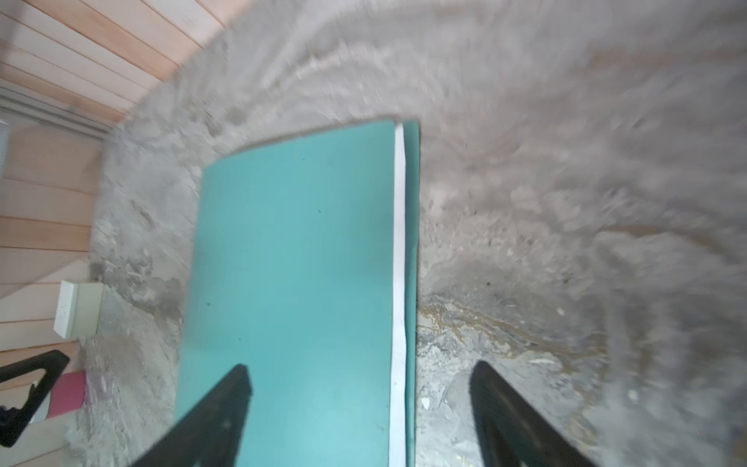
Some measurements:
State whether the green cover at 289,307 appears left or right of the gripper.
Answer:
left
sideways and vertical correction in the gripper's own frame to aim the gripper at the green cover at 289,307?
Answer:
2.1 in to the left, then 2.5 in down
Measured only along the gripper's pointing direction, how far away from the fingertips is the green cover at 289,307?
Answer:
4.1 in
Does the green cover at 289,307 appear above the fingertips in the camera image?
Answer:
yes
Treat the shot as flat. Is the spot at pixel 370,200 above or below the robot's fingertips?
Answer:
above
